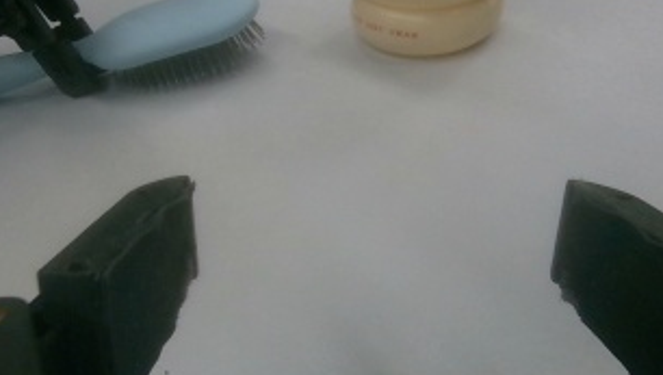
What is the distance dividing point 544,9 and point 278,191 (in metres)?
0.25

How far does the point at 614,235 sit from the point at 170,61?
1.060 feet

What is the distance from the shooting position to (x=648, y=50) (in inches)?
11.31

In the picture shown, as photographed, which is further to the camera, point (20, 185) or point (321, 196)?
point (20, 185)

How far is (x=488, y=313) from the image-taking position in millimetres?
174

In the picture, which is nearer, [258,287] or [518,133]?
[258,287]

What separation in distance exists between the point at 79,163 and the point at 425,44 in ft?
0.72

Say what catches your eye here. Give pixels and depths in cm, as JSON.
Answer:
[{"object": "hairbrush", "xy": [165, 24], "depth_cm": 29.3}]

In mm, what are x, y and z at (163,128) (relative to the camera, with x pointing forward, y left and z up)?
(280, 100, 35)

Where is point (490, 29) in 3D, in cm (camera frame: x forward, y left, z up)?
(30.6, -10.5, 10.5)

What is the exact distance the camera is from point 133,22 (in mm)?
298

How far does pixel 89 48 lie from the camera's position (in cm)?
29.9

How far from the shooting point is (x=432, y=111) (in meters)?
0.27

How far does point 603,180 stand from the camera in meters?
0.21

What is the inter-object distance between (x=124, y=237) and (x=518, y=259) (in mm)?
161

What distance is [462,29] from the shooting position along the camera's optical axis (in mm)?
292

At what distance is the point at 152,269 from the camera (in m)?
0.07

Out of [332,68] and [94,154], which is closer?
[94,154]
